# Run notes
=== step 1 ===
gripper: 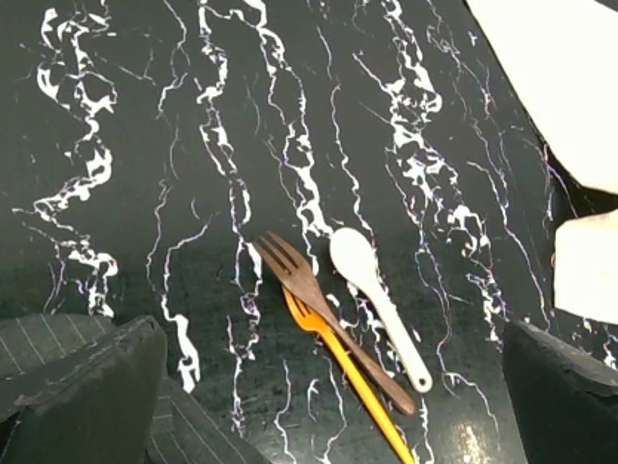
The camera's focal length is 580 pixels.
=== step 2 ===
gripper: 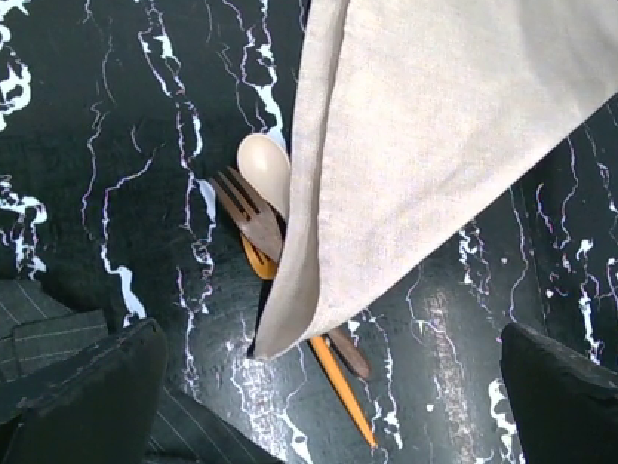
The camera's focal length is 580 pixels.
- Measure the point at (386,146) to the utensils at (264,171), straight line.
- 0.096 metres
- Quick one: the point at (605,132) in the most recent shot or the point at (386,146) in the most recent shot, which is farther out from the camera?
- the point at (605,132) in the most recent shot
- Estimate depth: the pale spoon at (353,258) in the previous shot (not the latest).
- 0.429 metres
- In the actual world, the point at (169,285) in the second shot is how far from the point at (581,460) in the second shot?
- 0.294 metres
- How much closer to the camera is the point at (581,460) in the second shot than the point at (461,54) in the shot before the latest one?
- 0.456 metres
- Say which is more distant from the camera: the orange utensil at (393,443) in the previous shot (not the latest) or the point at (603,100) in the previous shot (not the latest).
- the point at (603,100) in the previous shot (not the latest)
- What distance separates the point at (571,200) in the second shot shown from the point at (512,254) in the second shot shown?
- 0.077 metres
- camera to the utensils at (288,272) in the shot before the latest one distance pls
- 0.411 metres
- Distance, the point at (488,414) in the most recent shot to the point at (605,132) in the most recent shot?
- 0.262 metres
